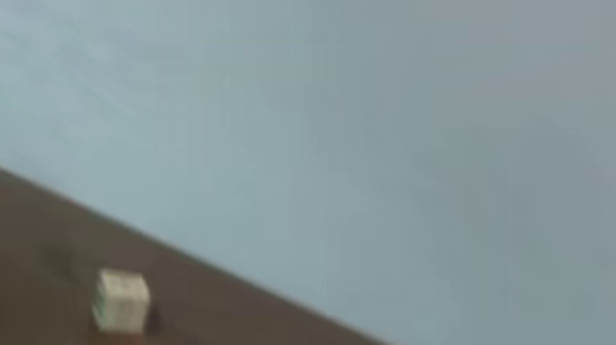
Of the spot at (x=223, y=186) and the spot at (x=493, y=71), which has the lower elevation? The spot at (x=223, y=186)
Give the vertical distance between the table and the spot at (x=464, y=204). 133 mm
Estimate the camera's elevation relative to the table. 267 mm
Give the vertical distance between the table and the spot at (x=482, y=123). 195 mm
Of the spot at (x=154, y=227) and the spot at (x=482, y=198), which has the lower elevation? The spot at (x=154, y=227)
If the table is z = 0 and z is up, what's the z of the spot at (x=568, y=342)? 63 mm
